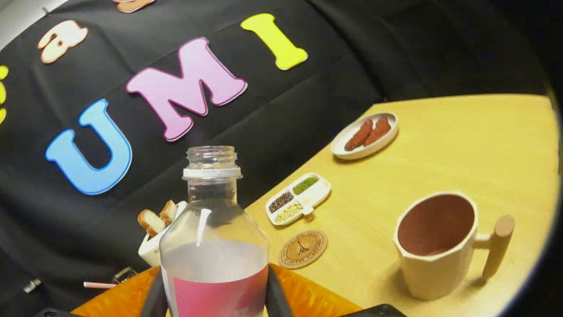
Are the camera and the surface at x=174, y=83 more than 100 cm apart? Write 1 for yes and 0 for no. 0
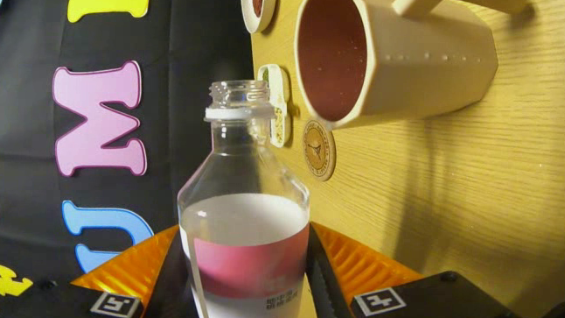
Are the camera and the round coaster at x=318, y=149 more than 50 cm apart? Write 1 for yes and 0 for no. 0
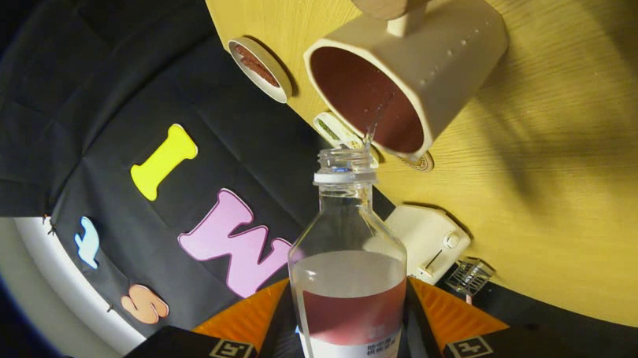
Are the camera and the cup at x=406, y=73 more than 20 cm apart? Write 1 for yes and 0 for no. 0
